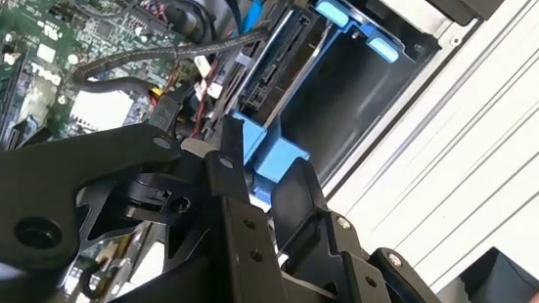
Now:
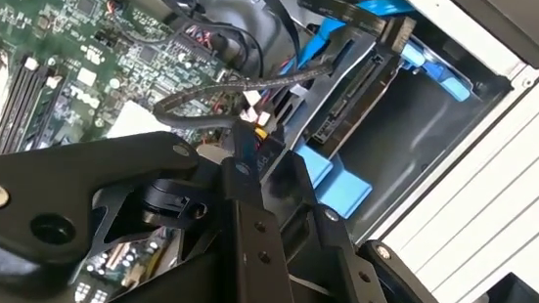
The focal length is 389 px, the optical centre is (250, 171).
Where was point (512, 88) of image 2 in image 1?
[439, 47]
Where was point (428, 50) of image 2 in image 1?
[355, 9]
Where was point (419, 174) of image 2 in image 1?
[357, 140]
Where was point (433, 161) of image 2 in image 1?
[369, 127]
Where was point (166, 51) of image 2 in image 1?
[123, 25]
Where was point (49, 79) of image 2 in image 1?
[6, 55]
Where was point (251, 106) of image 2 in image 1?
[203, 78]
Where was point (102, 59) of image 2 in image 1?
[59, 34]
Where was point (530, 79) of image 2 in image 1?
[458, 37]
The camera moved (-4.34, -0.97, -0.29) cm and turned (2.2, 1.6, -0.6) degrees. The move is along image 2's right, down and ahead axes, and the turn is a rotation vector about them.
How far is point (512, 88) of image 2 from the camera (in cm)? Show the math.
In image 1: (439, 47)
Lens distortion: small
With the camera's turn undone = (439, 47) rotated by (-2.2, -1.6, 0.6) degrees = (425, 67)
Disparity in x = 425 - 512 = -87 px
Pixels from centre = 425 - 250 = 175 px
Depth = (focal length × move right - pixels from centre × move ahead) / disparity = (389 × (-4.34) - 175 × (-0.29)) / (-87) = (-1688.26 - (-50.75)) / (-87) = -1637.51 / (-87) = 18.8 cm
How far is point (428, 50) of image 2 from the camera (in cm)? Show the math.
In image 1: (355, 9)
Lens distortion: small
With the camera's turn undone = (355, 9) rotated by (-2.2, -1.6, 0.6) degrees = (344, 28)
Disparity in x = 344 - 428 = -84 px
Pixels from centre = 344 - 250 = 94 px
Depth = (focal length × move right - pixels from centre × move ahead) / disparity = (389 × (-4.34) - 94 × (-0.29)) / (-84) = (-1688.26 - (-27.26)) / (-84) = -1661 / (-84) = 19.8 cm
